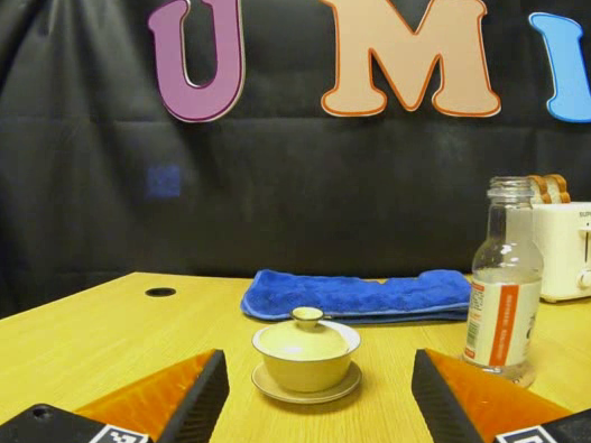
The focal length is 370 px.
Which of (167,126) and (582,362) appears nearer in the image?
(582,362)

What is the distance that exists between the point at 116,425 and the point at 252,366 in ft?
0.83

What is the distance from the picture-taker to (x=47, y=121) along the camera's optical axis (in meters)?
0.62

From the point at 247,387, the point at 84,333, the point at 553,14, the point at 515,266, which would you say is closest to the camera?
the point at 515,266

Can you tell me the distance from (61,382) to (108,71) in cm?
69.5

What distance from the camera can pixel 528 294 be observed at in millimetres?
223

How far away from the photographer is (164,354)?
1.095ft

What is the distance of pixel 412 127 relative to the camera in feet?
1.94

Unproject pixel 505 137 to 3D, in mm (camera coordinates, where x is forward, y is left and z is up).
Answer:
(572, -391, 176)

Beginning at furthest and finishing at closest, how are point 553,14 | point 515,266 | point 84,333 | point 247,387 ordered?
point 553,14 → point 84,333 → point 247,387 → point 515,266

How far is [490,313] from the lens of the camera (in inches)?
9.31

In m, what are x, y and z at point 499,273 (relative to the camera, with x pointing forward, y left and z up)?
(0.234, -0.151, -0.046)

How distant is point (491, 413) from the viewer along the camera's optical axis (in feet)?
0.28

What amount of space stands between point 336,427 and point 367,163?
50.0cm

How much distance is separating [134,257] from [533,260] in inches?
27.96

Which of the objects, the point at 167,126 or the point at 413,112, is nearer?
the point at 413,112

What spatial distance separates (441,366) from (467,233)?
55.1 centimetres

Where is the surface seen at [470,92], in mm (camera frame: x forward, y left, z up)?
(564, -320, 268)

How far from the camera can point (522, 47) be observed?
1.766ft

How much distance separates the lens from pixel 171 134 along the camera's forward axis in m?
0.66

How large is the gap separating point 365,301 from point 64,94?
0.76 meters

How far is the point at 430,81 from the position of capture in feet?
1.87

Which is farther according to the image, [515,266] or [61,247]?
[61,247]
